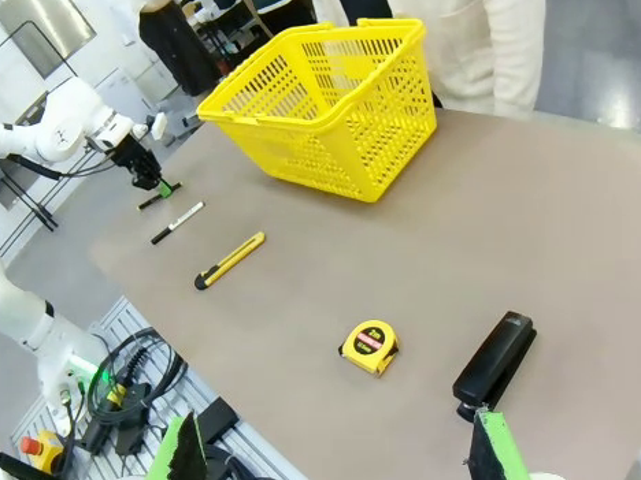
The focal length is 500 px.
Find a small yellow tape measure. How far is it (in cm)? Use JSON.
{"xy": [371, 346], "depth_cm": 56.6}
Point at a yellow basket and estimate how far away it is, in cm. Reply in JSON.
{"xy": [340, 141], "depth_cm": 63.1}
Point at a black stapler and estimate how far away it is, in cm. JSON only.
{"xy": [492, 367], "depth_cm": 45.7}
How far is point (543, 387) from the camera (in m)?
0.464
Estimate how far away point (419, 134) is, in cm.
75.0
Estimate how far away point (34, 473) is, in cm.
62.9
